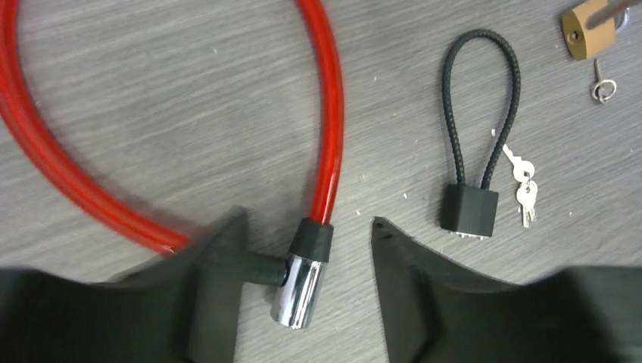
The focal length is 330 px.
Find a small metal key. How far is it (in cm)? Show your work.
Position in the image: (527, 192)
Opposite edges: (523, 226), (527, 181)
Span in pixels = √((527 - 523)² + (226 - 181)²) = 45 px
Physical span ≈ 3.4 cm
Depth = focal length · physical span / span in pixels = 330 · 3.4 / 45 = 24.9 cm
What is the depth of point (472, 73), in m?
0.22
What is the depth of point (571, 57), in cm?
24.2
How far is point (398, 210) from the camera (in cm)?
21.8
